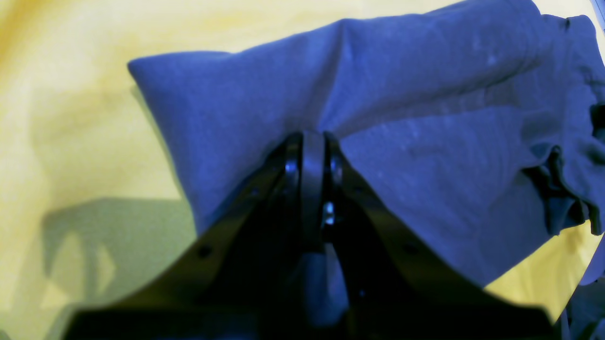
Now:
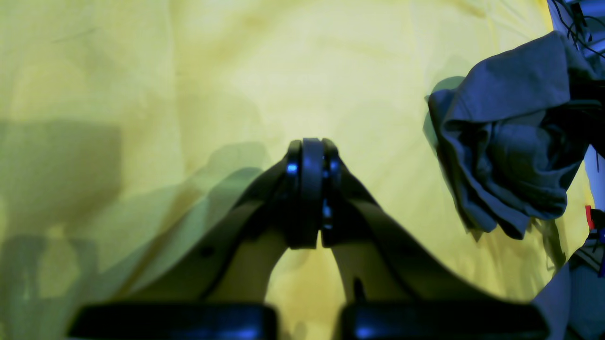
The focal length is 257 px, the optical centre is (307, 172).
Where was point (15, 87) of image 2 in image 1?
out of view
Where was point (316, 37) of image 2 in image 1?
[127, 15]
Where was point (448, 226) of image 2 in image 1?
hidden
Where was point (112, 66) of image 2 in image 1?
out of view
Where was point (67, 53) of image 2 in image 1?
out of view
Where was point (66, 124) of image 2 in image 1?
out of view
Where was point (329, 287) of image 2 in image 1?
out of view
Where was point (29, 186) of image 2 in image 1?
out of view
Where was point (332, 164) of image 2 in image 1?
on the gripper
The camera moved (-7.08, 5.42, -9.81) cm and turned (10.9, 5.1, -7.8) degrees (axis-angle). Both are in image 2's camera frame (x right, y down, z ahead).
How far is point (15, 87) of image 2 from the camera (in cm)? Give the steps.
In image 1: out of view, so can't triangulate
Depth by eye ≈ 10.4 cm
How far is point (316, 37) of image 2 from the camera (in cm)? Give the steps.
In image 1: (127, 15)
Lens distortion: small
Corrected for the turn = (127, 15) rotated by (-10.9, -5.1, 7.8) degrees = (131, 46)
Shift in x = 131 - 316 = -185 px
Pixels from centre = 131 - 307 = -176 px
Depth = (focal length × move right - pixels from centre × move ahead) / shift = (257 × (-7.08) - (-176) × (-9.81)) / (-185) = (-1819.56 - 1726.56) / (-185) = -3546.12 / (-185) = 19.2 cm
